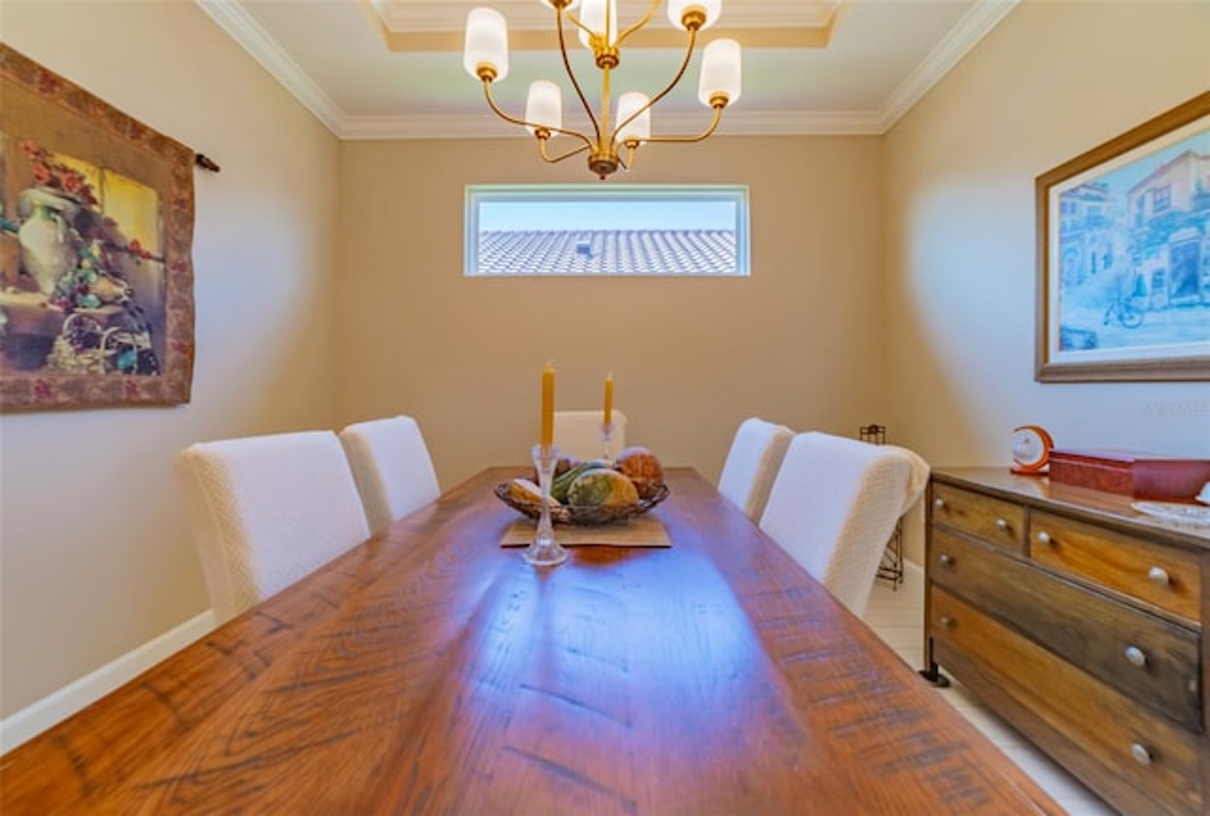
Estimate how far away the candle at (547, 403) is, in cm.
97.4
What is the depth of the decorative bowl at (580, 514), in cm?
121.7
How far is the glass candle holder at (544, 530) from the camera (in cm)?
99.7
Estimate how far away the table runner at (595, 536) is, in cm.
118.4
